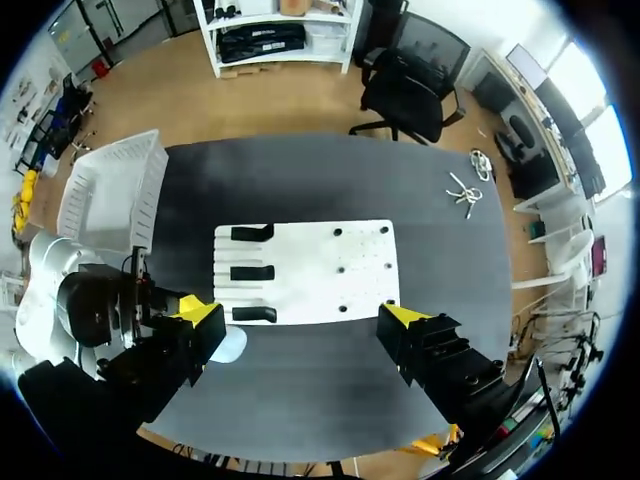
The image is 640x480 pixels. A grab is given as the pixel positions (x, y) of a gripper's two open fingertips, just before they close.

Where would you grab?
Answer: [[465, 183], [466, 207]]

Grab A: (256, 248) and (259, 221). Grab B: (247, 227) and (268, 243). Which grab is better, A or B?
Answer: A

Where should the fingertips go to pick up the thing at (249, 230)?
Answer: [[254, 222], [254, 248]]

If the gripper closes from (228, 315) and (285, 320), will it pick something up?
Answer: Yes

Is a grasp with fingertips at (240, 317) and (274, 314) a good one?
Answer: No

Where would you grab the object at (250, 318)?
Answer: [[255, 299], [257, 326]]

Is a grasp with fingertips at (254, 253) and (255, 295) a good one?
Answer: Yes

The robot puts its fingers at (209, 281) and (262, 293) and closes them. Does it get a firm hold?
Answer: No

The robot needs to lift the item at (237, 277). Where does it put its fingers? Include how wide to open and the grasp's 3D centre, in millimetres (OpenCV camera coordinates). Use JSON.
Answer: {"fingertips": [[254, 260], [255, 288]], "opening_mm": 42, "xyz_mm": [-80, 62, 308]}

